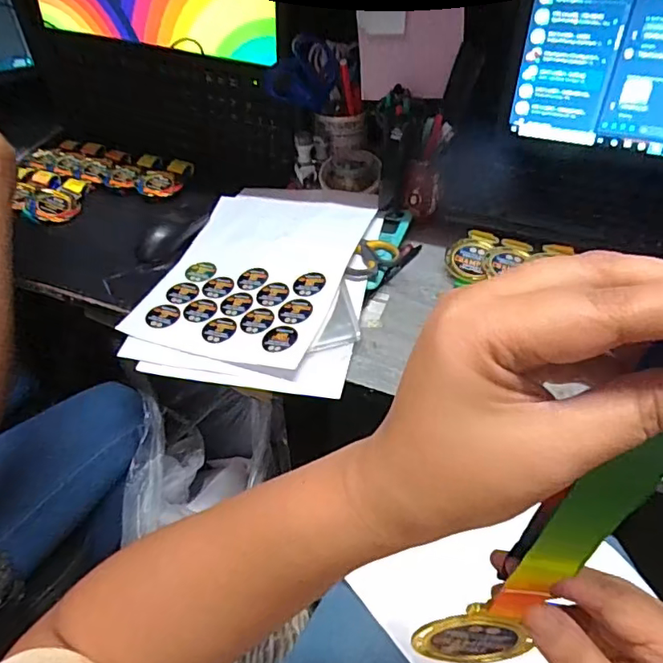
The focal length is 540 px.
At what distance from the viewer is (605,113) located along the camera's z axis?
629 millimetres

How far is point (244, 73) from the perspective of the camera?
28.84 inches

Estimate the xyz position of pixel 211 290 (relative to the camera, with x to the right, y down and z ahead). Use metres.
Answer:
(-0.137, -0.046, 0.613)

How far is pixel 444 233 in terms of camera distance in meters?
0.678

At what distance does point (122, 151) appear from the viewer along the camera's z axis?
846 mm

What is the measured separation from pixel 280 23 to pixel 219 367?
0.484 meters

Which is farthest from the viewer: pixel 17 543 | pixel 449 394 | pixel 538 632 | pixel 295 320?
pixel 17 543

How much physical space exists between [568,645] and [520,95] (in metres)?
0.609

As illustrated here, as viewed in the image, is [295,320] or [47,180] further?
[47,180]

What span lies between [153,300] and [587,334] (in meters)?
0.529

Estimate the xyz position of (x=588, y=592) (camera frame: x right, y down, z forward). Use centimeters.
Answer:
(12.2, 12.4, 25.6)

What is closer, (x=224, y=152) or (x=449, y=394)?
(x=449, y=394)

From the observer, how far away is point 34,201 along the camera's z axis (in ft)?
2.402

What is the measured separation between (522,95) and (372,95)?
18.6 centimetres

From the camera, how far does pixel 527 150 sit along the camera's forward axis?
2.230ft

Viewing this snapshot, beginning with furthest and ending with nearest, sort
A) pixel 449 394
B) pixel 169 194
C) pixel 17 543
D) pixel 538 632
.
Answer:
pixel 169 194 > pixel 17 543 > pixel 538 632 > pixel 449 394

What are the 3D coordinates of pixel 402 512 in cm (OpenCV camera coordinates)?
(2.4, 6.2, 18.5)

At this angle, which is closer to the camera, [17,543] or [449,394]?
[449,394]

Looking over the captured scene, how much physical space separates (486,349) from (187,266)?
1.753 ft

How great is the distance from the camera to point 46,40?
2.822 ft

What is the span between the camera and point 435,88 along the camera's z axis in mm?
669

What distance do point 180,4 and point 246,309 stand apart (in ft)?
1.666

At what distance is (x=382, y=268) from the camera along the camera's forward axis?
605 millimetres
